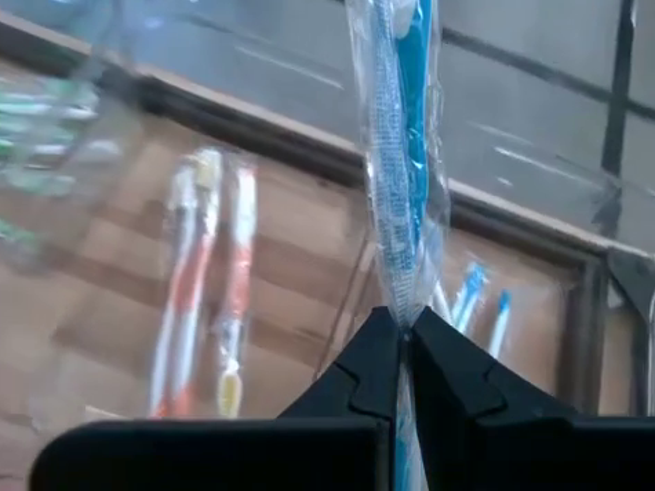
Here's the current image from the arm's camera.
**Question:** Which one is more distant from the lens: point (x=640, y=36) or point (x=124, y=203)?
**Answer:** It would be point (x=640, y=36).

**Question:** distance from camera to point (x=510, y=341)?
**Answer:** The depth is 312 mm.

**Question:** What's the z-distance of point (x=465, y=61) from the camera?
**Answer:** It's about 1622 mm away.

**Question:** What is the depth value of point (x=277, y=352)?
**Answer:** I'd estimate 296 mm.

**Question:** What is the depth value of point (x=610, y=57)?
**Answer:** I'd say 1747 mm.

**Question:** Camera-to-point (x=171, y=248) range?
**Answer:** Looks like 322 mm.

